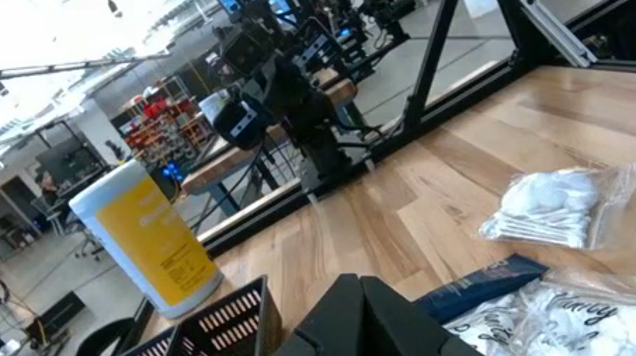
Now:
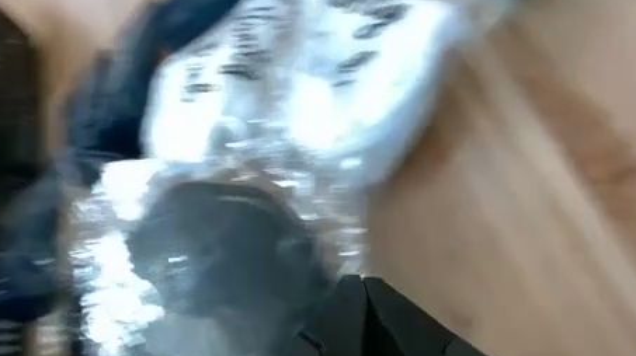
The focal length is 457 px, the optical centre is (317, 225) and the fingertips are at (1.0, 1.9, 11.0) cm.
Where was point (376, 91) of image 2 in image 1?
[606, 354]
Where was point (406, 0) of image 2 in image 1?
[616, 306]
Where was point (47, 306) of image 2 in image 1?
out of view
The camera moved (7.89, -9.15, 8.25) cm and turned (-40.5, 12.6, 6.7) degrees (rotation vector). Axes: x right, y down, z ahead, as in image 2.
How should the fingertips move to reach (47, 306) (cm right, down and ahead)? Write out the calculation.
In image 1: out of view, so can't triangulate
Depth ~ 24.9 cm
Right of the camera ~ -14.9 cm
Down from the camera ~ 4.4 cm
Offset = (right, down, depth) - fingertips = (-14.9, 4.4, 24.9) - (1.0, 1.9, 11.0) = (-15.9, 2.5, 13.9) cm
Between the fingers? no
